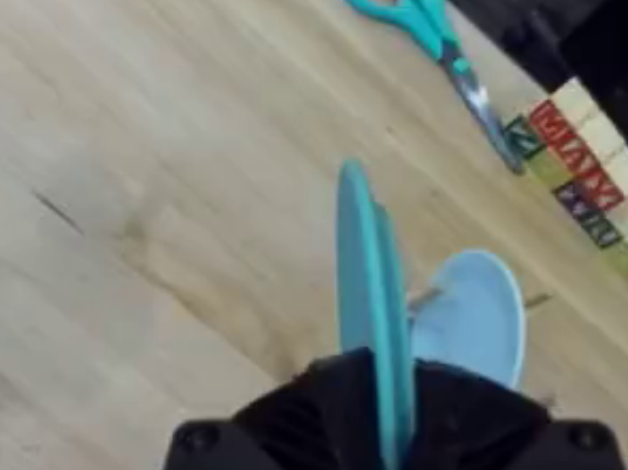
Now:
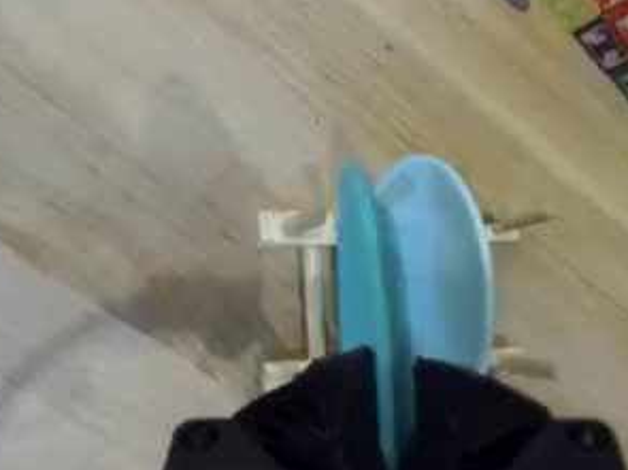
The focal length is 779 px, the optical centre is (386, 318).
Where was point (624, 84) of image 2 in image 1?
[588, 225]
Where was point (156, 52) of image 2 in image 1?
[285, 186]
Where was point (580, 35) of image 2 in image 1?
[558, 192]
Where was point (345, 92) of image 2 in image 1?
[404, 220]
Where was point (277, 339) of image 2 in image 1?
hidden
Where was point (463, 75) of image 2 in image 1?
[480, 214]
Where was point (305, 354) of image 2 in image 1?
hidden
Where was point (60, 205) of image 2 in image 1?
[218, 280]
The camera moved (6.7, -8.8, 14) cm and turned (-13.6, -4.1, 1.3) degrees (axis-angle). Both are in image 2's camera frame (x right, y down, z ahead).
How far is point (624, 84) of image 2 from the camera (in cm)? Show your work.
Same point in image 1: (588, 225)
Lens distortion: small
With the camera's turn undone = (588, 225) rotated by (13.6, 4.1, -1.3) degrees = (659, 18)
Shift in y = 18 − 84 = -66 px
Pixels from centre = 18 − 318 = -300 px
Depth = (focal length × move down − pixels from centre × move ahead) / shift = (779 × (-8.8) − (-300) × 14) / (-66) = (-6855.2 − (-4200)) / (-66) = -2655.2 / (-66) = 40.2 cm
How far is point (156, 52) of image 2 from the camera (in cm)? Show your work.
Same point in image 1: (285, 186)
Lens distortion: small
With the camera's turn undone = (285, 186) rotated by (13.6, 4.1, -1.3) degrees = (331, -13)
Shift in x = 331 − 156 = 175 px
Pixels from centre = 331 − 386 = -55 px
Depth = (focal length × move right − pixels from centre × move ahead) / shift = (779 × 6.7 − (-55) × 14) / 175 = (5219.3 − (-770)) / 175 = 5989.3 / 175 = 34.2 cm
